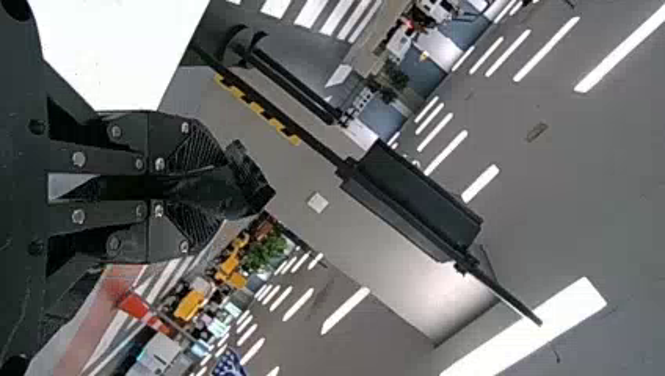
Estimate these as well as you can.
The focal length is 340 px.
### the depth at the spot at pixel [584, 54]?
402.2 centimeters.

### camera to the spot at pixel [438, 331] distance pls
262.3 centimeters.

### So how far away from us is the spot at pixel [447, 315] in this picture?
256.8 centimeters.

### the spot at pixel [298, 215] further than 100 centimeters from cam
Yes.

